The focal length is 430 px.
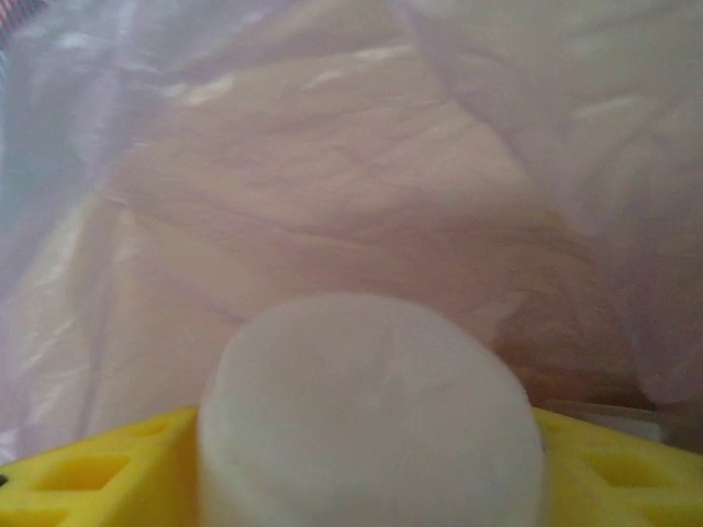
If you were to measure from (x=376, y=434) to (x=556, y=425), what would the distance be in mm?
36

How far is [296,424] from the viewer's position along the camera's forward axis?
6.8 cm

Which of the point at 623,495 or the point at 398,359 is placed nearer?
the point at 623,495

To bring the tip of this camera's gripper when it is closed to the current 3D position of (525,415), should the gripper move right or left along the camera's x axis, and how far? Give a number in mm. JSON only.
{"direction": "right", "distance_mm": 30}

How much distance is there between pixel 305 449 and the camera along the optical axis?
65mm

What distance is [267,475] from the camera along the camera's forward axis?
62 mm

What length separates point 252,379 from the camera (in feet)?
0.241

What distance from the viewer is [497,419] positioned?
71mm

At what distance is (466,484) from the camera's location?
0.063m

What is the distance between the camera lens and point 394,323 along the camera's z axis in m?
0.084

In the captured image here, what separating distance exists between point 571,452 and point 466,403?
0.018 meters

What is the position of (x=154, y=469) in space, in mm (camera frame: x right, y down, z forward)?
(-30, 32, 68)

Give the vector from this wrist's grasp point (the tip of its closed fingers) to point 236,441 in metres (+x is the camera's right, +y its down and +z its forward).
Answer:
(-0.018, -0.008, -0.027)

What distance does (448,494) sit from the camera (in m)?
0.062

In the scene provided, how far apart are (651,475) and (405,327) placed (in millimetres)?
44

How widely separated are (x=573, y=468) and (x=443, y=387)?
0.022 meters

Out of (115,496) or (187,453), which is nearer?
(115,496)

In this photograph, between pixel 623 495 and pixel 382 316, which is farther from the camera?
pixel 382 316

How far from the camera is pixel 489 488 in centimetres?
6.3

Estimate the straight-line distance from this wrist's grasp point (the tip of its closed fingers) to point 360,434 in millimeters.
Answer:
27

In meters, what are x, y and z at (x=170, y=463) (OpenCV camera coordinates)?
(-0.030, 0.034, 0.073)

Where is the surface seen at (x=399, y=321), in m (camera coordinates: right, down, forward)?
(0.010, 0.011, 0.084)

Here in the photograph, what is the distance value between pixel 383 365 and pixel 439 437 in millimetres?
15
